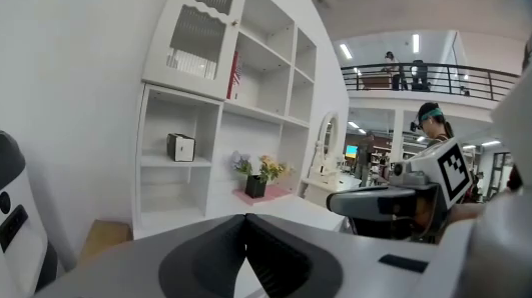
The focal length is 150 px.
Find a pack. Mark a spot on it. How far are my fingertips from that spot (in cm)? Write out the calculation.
Where the fingertips would meet: at (255, 214), depth ≈ 11.0 cm
Pack: at (181, 149), depth ≈ 51.6 cm
Ahead = object depth − fingertip depth = 51.6 − 11.0 = 40.6 cm
Right of the fingertips ≈ -23.3 cm
Down from the fingertips ≈ -3.8 cm
Straight-line distance = √(ahead² + right² + down²) = √(40.6² + (-23.3)² + (-3.8)²) = 47.0 cm
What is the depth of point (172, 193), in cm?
72.6
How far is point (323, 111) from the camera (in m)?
1.67
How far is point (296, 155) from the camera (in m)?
1.09
